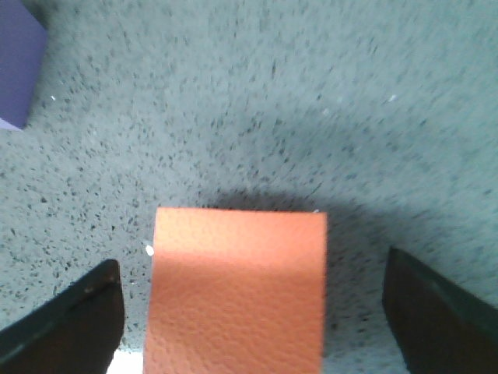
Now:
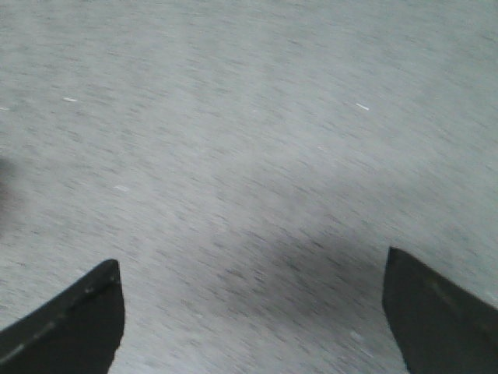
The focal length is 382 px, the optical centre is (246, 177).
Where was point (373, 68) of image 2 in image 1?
out of view
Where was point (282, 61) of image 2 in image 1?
out of view
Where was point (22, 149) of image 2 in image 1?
[342, 181]
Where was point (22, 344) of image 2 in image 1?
on the gripper
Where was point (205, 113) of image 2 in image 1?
out of view
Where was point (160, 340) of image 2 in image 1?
out of view
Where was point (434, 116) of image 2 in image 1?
out of view
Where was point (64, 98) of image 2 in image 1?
[392, 96]
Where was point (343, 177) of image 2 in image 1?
out of view
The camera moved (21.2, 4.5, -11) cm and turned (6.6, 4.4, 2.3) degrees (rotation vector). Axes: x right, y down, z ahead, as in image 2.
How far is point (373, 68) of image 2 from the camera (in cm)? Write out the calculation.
Same point in image 1: out of view, so can't triangulate
Depth ~ 34.0 cm
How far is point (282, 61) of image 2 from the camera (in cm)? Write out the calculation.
Same point in image 1: out of view, so can't triangulate
Depth ~ 34.0 cm
